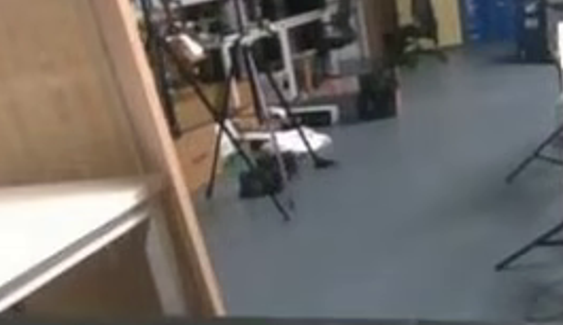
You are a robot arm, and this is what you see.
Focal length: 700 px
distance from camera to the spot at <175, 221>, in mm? 1376 mm
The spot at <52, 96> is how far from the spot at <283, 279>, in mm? 1374 mm
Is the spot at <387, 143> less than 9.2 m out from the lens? yes
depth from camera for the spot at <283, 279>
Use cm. 285.3 cm
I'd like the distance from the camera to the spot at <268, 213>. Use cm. 370.6 cm
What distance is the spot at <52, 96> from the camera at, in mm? 1772 mm
